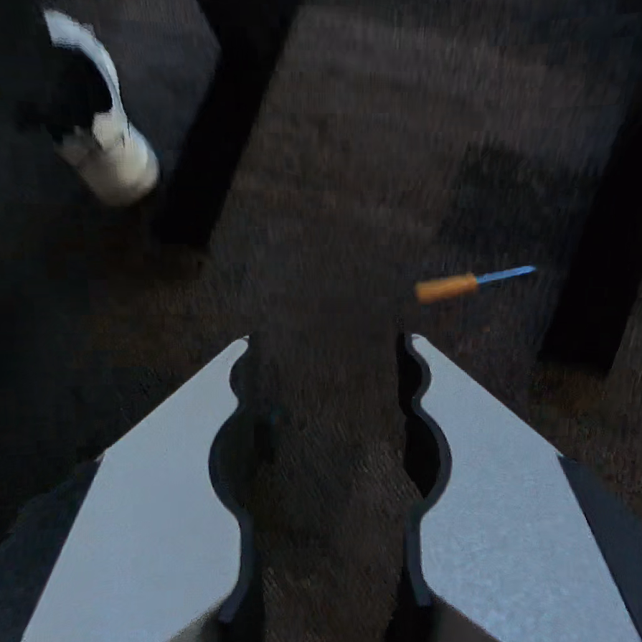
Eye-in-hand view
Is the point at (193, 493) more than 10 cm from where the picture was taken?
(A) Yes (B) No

(B) No

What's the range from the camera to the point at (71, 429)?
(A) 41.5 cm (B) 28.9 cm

(B) 28.9 cm

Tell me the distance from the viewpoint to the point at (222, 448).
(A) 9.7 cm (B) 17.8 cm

(A) 9.7 cm

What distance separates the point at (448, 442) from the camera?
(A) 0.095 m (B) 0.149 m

(A) 0.095 m

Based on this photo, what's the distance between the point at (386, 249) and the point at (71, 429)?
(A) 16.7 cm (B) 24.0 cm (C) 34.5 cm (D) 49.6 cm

(D) 49.6 cm

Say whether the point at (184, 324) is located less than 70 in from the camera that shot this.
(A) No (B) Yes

(B) Yes

